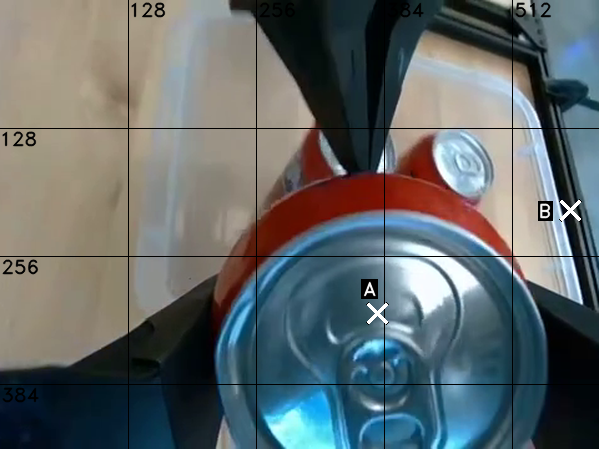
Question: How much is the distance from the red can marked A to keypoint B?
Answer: My estimate is 0.528 m.

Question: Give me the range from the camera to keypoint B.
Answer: That's 0.489 m.

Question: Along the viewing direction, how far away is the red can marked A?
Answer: Roughly 0.078 m.

